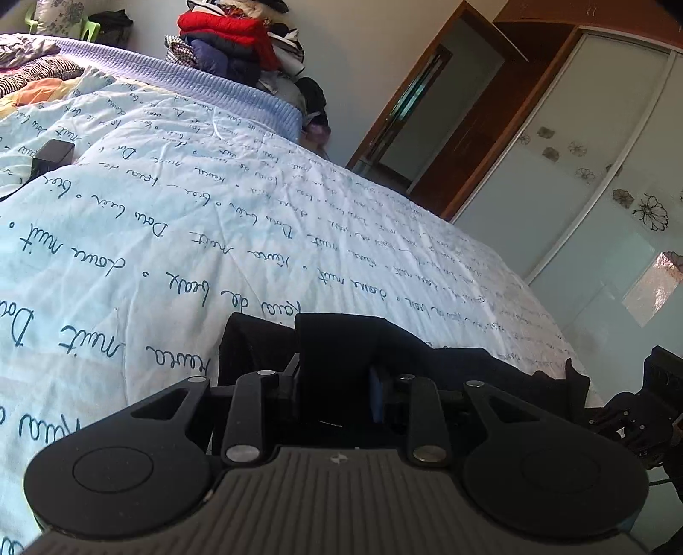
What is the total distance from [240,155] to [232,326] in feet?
1.223

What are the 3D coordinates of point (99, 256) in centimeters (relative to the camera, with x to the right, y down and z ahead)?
(-17.1, -2.1, 18.1)

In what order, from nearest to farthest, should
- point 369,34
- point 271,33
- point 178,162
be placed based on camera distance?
point 178,162 < point 271,33 < point 369,34

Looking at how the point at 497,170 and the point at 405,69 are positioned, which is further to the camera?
the point at 405,69

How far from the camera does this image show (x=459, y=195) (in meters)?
1.785

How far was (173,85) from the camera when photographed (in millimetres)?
786

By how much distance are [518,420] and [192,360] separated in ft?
0.566

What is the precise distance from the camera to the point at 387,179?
3.983 m

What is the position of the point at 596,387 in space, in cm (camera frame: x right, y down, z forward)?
(91.1, 35.7, 78.9)

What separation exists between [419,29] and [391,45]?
12.05 inches

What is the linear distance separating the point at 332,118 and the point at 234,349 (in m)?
2.613

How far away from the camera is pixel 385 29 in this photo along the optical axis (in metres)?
1.898

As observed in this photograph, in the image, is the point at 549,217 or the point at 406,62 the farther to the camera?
the point at 406,62

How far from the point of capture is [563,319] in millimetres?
1013

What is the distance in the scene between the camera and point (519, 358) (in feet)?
1.517

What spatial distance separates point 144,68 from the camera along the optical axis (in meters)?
0.730

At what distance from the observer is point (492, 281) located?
696 mm

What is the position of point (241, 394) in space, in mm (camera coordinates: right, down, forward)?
(-27, 31, 85)

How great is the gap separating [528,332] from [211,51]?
1.897 meters

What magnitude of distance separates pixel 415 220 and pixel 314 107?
184.3cm

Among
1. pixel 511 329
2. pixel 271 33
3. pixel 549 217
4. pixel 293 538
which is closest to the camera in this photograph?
pixel 293 538

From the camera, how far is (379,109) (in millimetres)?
2393
